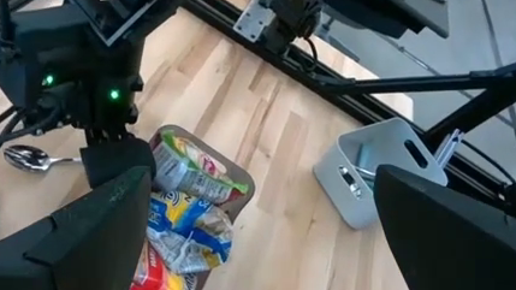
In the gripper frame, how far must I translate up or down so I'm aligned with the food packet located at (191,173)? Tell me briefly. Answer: The gripper should go 14.1 cm down.
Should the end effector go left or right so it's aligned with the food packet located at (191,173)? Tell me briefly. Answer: Left.
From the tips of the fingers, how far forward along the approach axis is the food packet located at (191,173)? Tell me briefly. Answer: 26.2 cm in the pointing direction.
